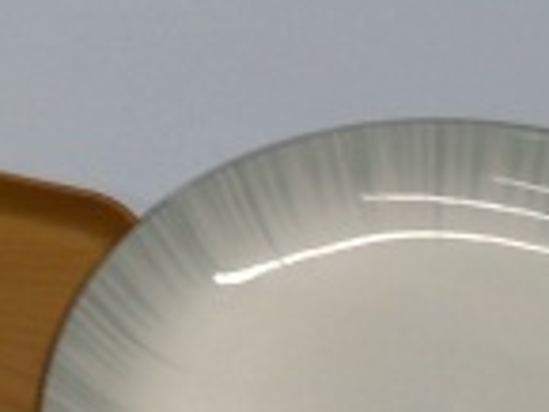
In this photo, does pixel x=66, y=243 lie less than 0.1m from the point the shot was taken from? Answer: No
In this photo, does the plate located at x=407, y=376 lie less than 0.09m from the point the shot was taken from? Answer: No
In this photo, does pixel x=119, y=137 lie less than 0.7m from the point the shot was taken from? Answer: Yes
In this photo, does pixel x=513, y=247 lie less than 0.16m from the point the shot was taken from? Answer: No
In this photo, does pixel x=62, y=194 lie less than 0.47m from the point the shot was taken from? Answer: Yes
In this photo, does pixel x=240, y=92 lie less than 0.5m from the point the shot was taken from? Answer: Yes
